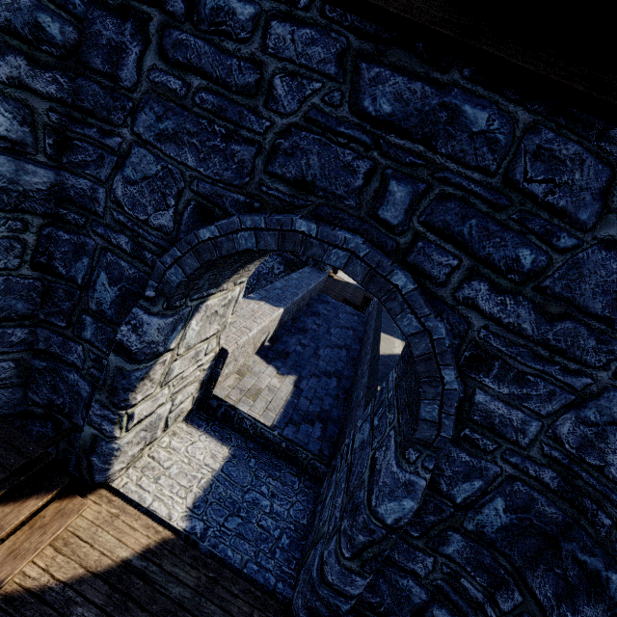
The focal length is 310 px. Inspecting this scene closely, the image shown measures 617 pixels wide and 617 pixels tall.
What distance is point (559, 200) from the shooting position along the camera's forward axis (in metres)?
2.25

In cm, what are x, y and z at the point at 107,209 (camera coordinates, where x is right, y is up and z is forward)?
(-208, 102, 319)

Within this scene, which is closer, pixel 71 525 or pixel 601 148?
pixel 601 148

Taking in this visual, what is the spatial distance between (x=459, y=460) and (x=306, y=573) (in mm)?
2542

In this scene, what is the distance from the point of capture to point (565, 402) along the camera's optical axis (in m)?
2.59

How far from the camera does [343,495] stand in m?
4.03

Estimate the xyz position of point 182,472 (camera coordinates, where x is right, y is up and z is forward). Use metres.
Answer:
(-1.98, -2.58, 4.85)

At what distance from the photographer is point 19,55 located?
8.12 ft

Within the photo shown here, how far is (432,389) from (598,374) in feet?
4.16

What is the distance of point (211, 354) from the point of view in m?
5.34

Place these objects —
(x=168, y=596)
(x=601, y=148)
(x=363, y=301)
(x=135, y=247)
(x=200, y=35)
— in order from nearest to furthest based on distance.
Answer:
(x=601, y=148)
(x=200, y=35)
(x=135, y=247)
(x=168, y=596)
(x=363, y=301)

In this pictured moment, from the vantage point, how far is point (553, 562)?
274cm

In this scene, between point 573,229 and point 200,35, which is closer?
point 573,229

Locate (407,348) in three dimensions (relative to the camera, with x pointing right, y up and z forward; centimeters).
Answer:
(138, -56, 431)

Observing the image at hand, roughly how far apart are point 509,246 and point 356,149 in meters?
1.43

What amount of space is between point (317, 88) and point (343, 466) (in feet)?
15.8

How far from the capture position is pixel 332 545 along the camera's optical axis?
350 cm

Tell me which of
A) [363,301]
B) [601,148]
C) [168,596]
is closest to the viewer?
[601,148]

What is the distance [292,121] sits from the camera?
255 cm

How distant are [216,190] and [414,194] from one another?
175cm

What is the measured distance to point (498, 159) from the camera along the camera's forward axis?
7.48ft

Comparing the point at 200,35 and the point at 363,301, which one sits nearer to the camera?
the point at 200,35

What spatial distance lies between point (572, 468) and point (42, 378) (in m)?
5.90
